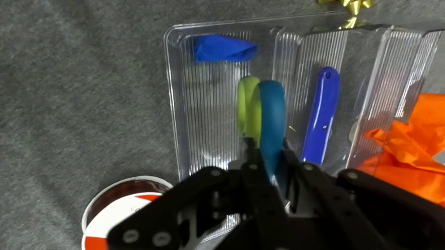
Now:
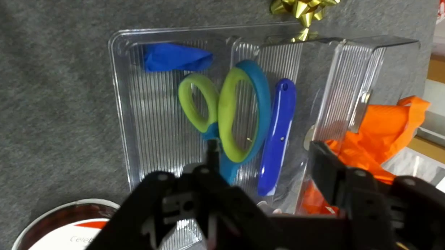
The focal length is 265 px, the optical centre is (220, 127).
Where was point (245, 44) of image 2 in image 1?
[289, 34]
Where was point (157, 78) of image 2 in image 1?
[205, 67]
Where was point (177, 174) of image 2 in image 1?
[222, 159]
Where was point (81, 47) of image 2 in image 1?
[144, 39]
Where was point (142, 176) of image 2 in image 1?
[190, 161]
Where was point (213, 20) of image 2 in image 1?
[259, 12]
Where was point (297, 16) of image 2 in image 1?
[344, 5]
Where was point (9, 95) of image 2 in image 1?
[88, 80]
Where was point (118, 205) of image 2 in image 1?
[169, 184]
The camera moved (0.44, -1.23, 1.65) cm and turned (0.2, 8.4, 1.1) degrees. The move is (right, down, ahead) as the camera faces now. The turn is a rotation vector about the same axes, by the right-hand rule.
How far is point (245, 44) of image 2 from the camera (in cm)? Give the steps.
Match in image 1: (289, 34)
Lens distortion: small
Without the rotation = (289, 34) rotated by (-0.2, -8.4, -1.1) degrees = (247, 37)
Disparity in y = 37 - 44 = -7 px, too small to triangulate
Depth by eye ≈ 22.7 cm
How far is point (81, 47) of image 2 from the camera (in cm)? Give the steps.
Match in image 1: (144, 39)
Lens distortion: small
Without the rotation = (144, 39) rotated by (-0.2, -8.4, -1.1) degrees = (98, 37)
Disparity in x = 98 - 81 = 17 px
Pixels from centre = 98 - 220 = -122 px
Depth = (focal length * move right - pixels from centre * move ahead) / disparity = (265 * 0.44 - (-122) * 1.65) / 17 = (116.6 - (-201.3)) / 17 = 317.9 / 17 = 18.7 cm
